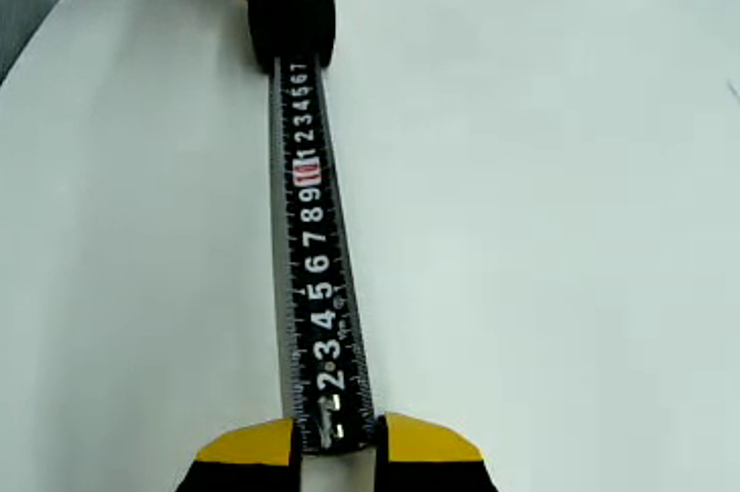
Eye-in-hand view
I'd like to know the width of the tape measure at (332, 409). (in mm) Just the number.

26

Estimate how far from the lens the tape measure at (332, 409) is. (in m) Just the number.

0.114

